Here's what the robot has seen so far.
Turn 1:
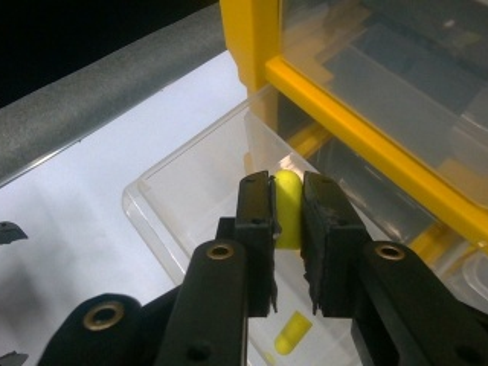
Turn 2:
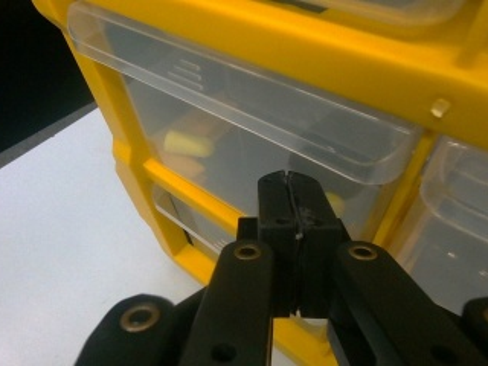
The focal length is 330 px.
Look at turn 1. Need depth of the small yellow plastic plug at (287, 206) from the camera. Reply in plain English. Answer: Somewhere near 10.1 cm.
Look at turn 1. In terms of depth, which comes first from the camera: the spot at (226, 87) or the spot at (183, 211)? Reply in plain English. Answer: The spot at (183, 211) is in front.
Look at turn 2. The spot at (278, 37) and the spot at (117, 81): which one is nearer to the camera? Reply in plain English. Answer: The nearer one is the spot at (278, 37).
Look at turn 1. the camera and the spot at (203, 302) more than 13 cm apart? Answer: No
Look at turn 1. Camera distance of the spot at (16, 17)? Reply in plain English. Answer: 96.8 cm from the camera.
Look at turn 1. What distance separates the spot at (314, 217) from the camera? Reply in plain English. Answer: It's roughly 8.5 cm from the lens.
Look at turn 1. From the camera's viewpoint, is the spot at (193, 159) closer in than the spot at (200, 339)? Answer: No
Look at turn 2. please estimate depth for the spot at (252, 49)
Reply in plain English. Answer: Its depth is about 7.5 cm.
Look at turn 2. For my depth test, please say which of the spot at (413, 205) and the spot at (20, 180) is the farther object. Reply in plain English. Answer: The spot at (20, 180).
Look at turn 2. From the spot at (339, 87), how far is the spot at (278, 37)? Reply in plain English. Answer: Somewhere around 1.6 cm.
